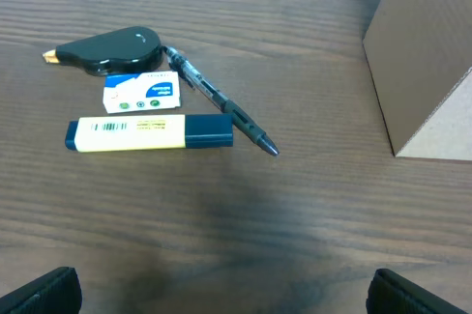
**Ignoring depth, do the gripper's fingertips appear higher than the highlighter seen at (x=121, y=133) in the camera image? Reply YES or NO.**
NO

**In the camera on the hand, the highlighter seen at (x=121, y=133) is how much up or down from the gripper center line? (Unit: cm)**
up: 0.3 cm

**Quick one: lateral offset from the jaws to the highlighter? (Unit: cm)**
left: 6.8 cm

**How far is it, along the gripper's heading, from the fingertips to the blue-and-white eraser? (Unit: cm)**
roughly 16.5 cm

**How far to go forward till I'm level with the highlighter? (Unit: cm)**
roughly 13.4 cm

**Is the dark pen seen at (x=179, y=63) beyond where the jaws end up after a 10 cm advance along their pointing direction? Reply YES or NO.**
YES

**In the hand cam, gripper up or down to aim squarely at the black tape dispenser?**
up

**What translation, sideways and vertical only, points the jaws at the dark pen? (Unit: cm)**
left: 3.5 cm / up: 4.1 cm

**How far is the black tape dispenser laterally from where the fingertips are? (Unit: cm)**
left: 8.1 cm

